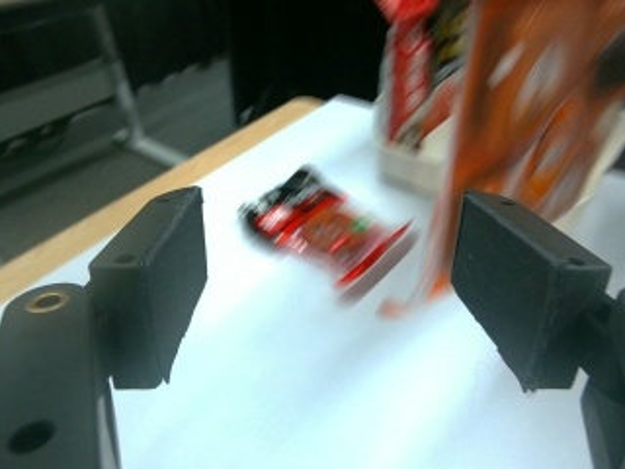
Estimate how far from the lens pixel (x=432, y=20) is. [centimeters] 39.9 centimeters
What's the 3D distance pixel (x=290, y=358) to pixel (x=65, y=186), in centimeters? 167.4 centimeters
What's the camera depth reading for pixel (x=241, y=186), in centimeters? 50.3 centimeters
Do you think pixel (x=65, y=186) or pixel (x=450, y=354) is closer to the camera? Pixel (x=450, y=354)
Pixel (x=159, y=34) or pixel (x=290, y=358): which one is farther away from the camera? Pixel (x=159, y=34)
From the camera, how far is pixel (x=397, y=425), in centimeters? 28.7 centimeters
